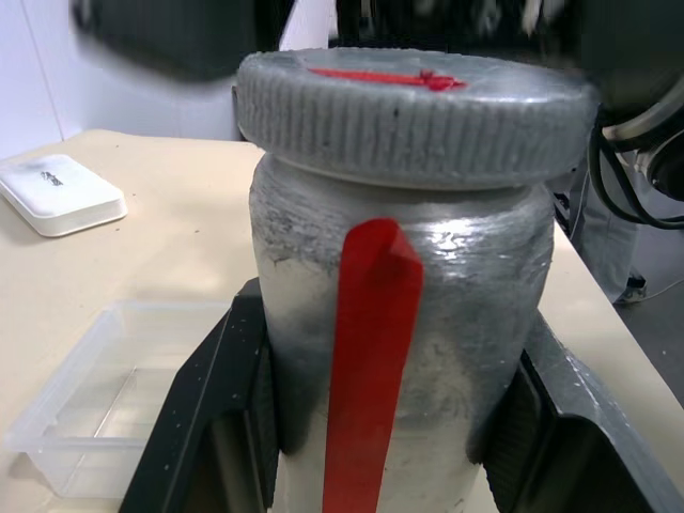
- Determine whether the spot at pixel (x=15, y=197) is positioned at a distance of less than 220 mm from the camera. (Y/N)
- N.
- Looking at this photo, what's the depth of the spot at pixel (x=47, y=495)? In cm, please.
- Around 18.1 cm.
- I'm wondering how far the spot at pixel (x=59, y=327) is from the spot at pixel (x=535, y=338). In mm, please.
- Around 305 mm.
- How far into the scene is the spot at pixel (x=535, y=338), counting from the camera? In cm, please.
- Around 6.9 cm.
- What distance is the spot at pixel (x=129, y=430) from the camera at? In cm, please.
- Around 20.8 cm.
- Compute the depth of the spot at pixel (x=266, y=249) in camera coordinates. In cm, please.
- Around 6.1 cm.
